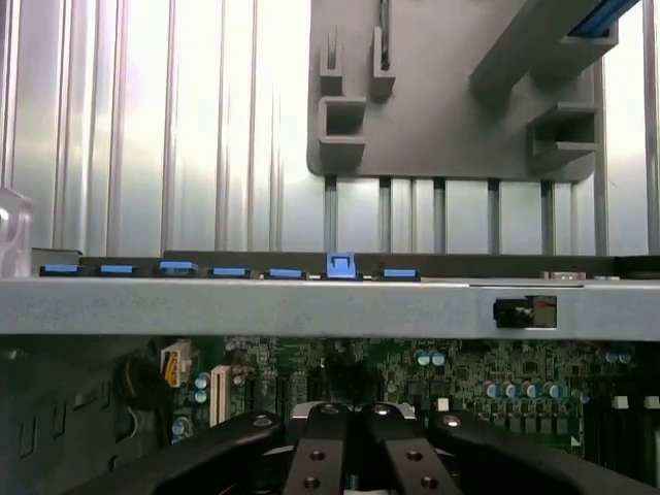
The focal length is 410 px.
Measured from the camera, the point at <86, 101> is 11.6 inches away.
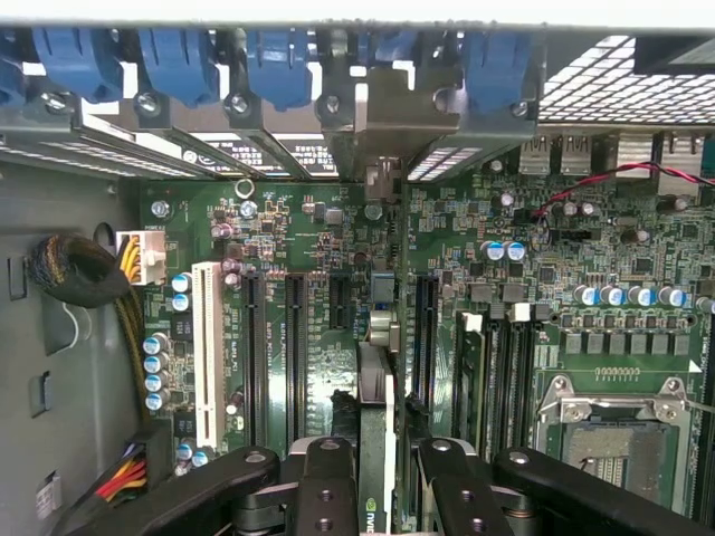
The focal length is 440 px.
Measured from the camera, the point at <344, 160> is 5.6 inches away.
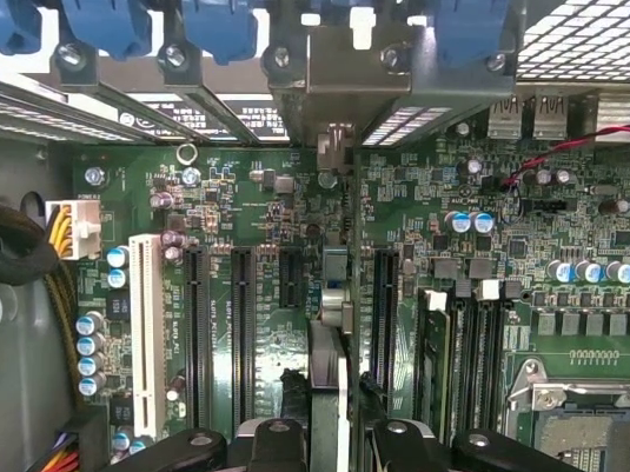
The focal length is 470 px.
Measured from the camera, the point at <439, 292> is 7.3 inches away.
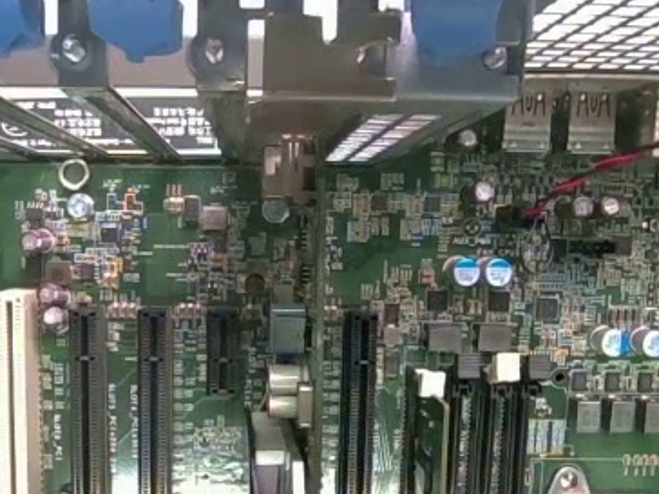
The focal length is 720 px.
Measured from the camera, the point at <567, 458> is 8.9 inches away.
